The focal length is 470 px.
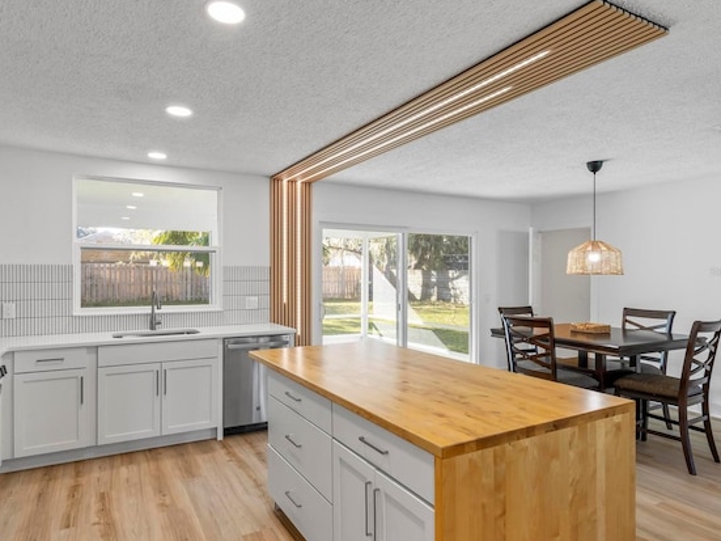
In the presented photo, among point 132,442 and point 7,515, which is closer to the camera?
point 7,515

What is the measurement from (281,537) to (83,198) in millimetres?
3157

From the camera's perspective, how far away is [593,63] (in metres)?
2.19

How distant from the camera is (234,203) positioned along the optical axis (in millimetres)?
4478

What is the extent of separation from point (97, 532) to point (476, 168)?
3.90 meters

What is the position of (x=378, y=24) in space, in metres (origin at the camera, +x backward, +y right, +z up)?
(-1.85, 0.07, 0.96)

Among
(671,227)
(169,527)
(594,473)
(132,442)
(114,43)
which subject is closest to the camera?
(594,473)

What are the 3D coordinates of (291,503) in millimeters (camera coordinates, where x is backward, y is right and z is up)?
(-2357, -349, -1166)

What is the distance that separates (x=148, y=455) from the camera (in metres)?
3.50

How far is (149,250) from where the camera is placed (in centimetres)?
417

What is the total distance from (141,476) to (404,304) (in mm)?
3392

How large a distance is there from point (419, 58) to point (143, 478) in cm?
304

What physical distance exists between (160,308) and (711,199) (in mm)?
5327

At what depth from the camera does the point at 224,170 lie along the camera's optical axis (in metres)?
4.37

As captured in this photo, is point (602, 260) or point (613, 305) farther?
point (613, 305)

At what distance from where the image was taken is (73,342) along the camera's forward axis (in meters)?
3.27

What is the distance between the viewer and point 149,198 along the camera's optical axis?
4.20 m

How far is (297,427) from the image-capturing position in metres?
2.27

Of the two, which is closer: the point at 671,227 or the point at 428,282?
the point at 671,227

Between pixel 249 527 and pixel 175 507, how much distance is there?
1.71 ft

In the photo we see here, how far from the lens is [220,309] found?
4420 millimetres

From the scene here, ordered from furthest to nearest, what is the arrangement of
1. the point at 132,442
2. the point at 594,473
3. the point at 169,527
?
the point at 132,442
the point at 169,527
the point at 594,473

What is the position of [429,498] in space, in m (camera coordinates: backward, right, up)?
(-1.36, 0.20, -0.65)
